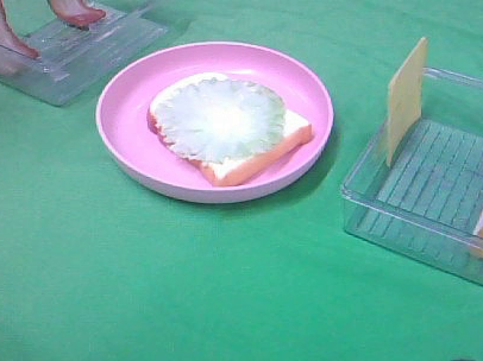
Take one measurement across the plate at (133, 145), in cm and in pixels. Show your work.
Real size: about 20.1 cm
Opposite edges: (96, 122), (332, 122)
Size in the image = 332 - 96 = 236 px
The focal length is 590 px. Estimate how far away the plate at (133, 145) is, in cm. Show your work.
Distance = focal length * real size / size in the image = 590 * 20.1 / 236 = 50.2 cm
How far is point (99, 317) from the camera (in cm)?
41.2
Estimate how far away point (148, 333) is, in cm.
40.5
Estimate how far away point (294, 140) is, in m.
0.518
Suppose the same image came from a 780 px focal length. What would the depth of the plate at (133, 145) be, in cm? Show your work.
Distance = focal length * real size / size in the image = 780 * 20.1 / 236 = 66.4 cm
